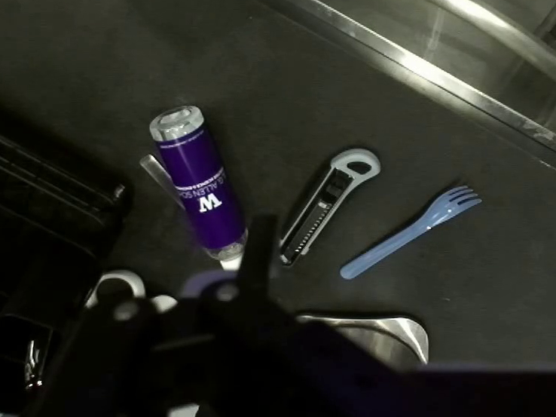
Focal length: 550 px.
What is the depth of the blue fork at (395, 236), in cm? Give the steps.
True size ≈ 18.1 cm
Endpoints: (339, 270), (473, 190)
Size in pixels = √((473 − 339)² + (270 − 190)²) = 156 px
Distance from the camera = focal length × true size / size in pixels = 550 × 18.1 / 156 = 63.8 cm
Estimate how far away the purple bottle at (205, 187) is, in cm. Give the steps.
True size ≈ 4.9 cm
Endpoints: (180, 198), (227, 179)
Size in pixels = √((227 − 180)² + (198 − 179)²) = 51 px
Distance from the camera = focal length × true size / size in pixels = 550 × 4.9 / 51 = 52.8 cm
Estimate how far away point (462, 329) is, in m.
0.686
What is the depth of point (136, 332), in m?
0.099
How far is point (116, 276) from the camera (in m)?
0.660
